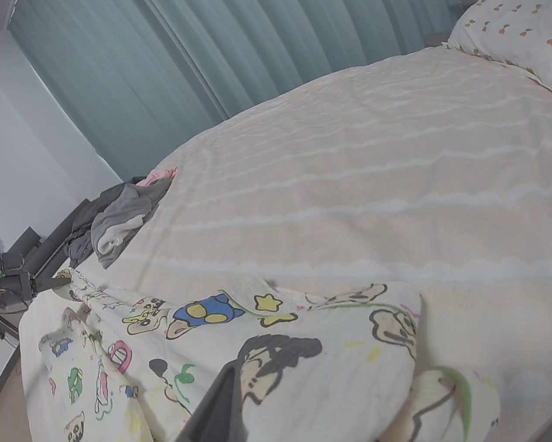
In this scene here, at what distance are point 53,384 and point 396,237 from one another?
0.460 metres

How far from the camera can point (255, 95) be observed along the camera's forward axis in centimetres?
139.8

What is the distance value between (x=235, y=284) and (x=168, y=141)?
1.993 meters

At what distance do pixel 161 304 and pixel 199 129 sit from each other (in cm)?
170.9

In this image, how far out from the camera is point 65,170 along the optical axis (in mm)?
1708

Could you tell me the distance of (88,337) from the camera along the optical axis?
0.694ft

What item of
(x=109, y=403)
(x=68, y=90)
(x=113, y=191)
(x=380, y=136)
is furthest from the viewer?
(x=68, y=90)

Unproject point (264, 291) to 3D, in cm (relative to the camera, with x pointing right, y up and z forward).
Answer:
(-0.9, -5.7, 17.8)

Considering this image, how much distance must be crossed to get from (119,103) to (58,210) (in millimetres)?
1279

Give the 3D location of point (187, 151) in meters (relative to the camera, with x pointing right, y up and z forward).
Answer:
(-0.447, 0.367, 1.088)

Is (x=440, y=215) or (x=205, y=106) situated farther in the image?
(x=205, y=106)

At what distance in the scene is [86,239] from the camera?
61.0 cm

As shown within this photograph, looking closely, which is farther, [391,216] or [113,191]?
[113,191]

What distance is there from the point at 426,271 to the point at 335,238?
84mm

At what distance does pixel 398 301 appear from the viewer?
0.379 feet

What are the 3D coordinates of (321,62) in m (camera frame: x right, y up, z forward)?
(0.286, 0.913, 1.172)

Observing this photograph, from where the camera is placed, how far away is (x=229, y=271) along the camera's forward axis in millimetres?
236

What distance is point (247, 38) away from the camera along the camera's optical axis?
3.768 ft

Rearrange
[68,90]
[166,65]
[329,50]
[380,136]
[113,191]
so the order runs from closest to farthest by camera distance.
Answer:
1. [380,136]
2. [113,191]
3. [329,50]
4. [166,65]
5. [68,90]

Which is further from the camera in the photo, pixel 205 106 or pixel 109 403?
pixel 205 106

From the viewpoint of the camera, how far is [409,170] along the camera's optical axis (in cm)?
23.6

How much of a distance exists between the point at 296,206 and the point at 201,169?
452 millimetres

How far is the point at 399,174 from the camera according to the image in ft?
0.785
